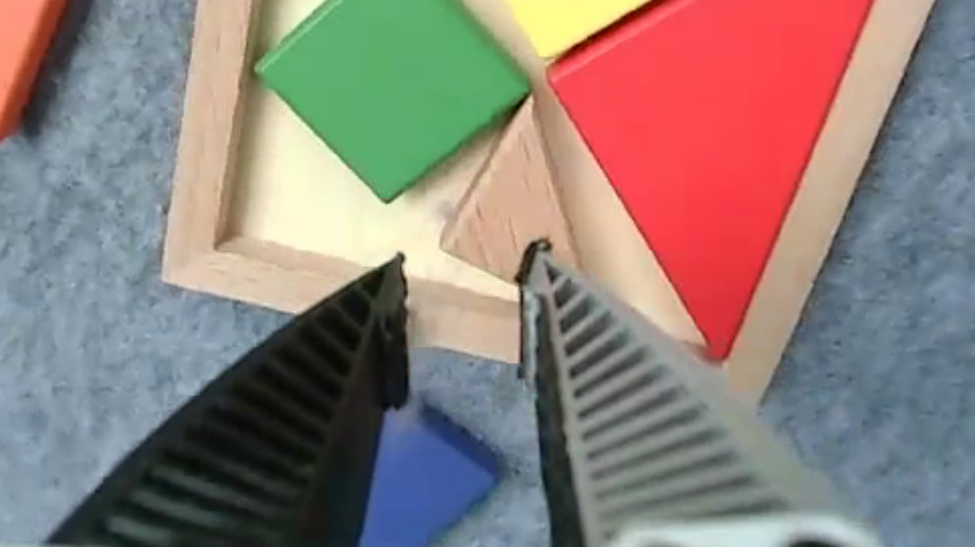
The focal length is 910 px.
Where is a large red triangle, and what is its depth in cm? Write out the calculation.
Pixel: (741, 105)
Endpoints: (616, 26), (827, 113)
Apparent span = √((827 − 616)² + (113 − 26)²) = 228 px
Real span ≈ 4.0 cm
Distance from the camera = focal length × real span ÷ apparent span = 910 × 4.0 ÷ 228 = 16.0 cm
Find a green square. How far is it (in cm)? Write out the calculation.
Pixel: (394, 67)
Endpoints: (326, 1), (458, 148)
Apparent span = √((458 − 326)² + (148 − 1)²) = 198 px
Real span ≈ 3.5 cm
Distance from the camera = focal length × real span ÷ apparent span = 910 × 3.5 ÷ 198 = 16.1 cm
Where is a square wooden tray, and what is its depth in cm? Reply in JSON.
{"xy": [206, 71], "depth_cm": 16.6}
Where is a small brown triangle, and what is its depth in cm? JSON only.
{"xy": [509, 208], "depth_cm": 16.0}
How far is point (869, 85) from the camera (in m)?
0.158
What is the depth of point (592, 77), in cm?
15.9
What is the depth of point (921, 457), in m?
0.194
